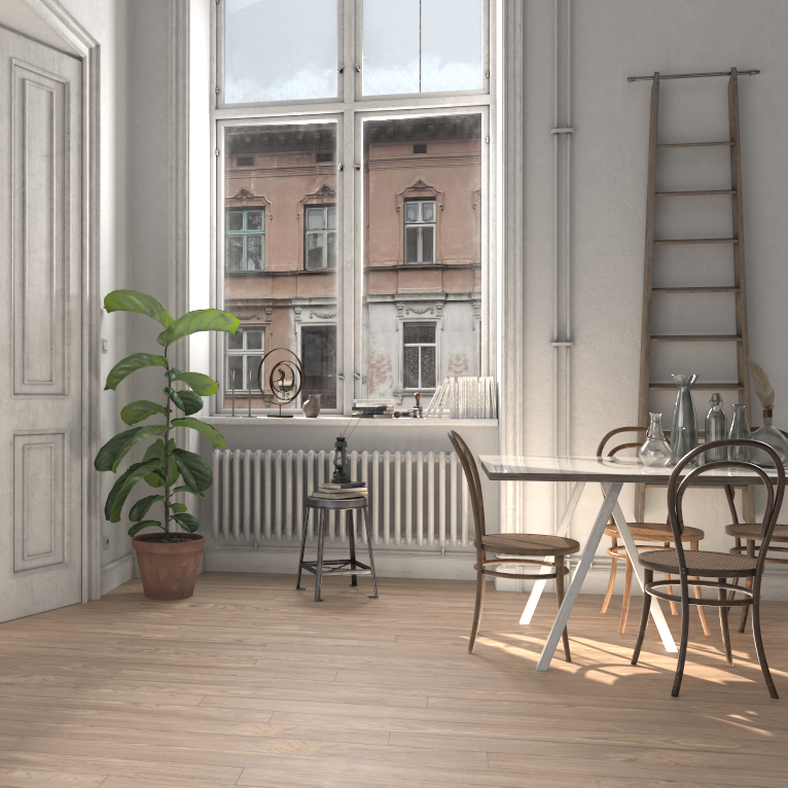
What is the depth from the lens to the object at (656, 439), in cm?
375.6
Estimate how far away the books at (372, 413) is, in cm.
550.9
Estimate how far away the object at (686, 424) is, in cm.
396.3
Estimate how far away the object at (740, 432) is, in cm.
388.8
